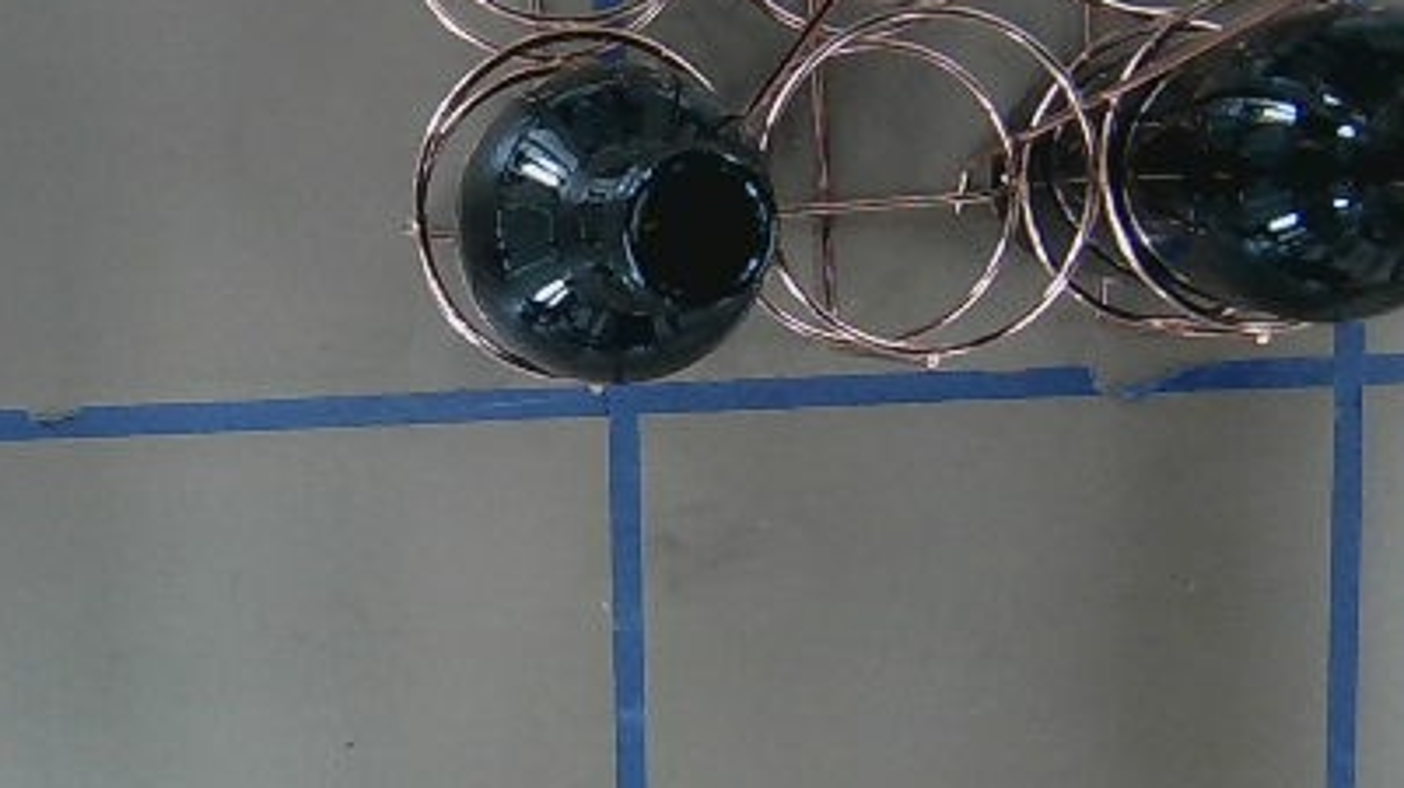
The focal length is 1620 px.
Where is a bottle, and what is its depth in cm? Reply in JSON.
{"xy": [617, 201], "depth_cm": 27.1}
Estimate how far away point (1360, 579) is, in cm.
53.6
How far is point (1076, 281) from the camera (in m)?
0.488
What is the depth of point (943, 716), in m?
0.536
